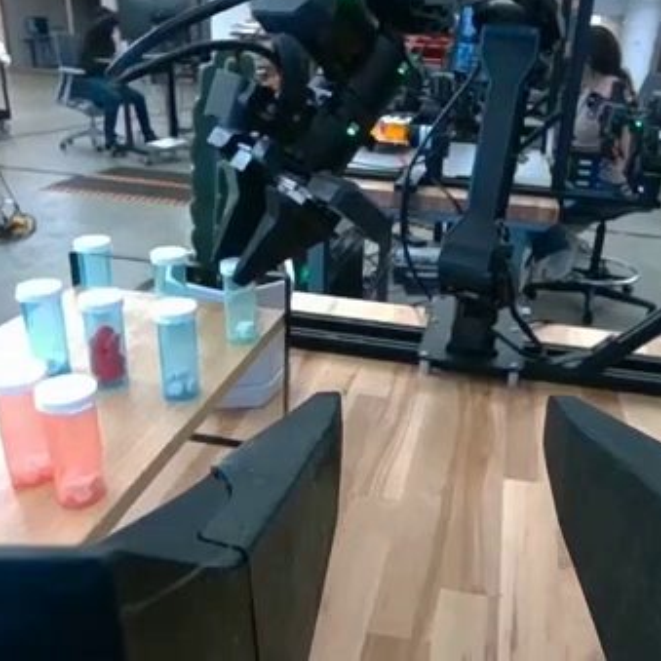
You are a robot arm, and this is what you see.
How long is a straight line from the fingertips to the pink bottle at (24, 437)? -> Approximately 0.279 metres.
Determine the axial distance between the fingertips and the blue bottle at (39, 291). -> Something like 0.280 metres.
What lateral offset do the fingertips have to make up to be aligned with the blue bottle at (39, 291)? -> My estimate is 0.237 metres to the left.
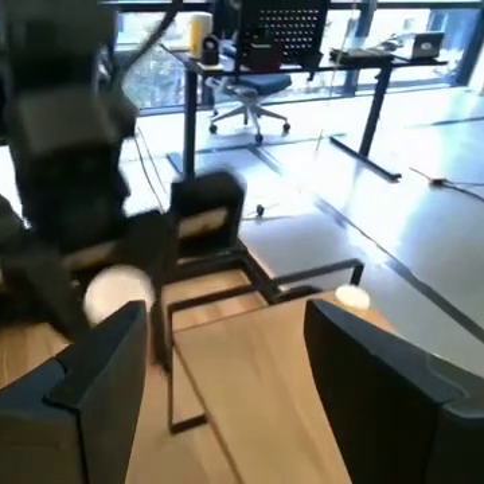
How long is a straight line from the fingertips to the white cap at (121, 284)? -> Approximately 0.114 metres.
